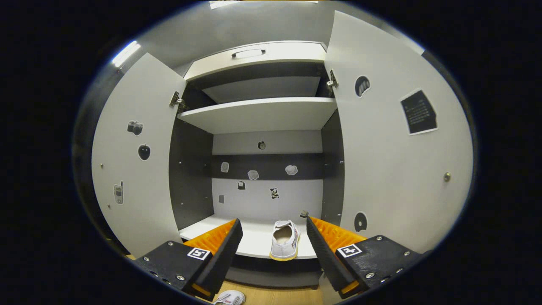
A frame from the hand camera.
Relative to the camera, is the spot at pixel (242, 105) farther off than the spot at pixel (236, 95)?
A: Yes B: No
B: No
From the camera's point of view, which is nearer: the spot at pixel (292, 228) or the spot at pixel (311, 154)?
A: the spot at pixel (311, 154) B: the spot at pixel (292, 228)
B: the spot at pixel (292, 228)
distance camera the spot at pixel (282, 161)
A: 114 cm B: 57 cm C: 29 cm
B: 57 cm
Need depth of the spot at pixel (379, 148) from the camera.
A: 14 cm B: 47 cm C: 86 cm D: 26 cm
A: 14 cm
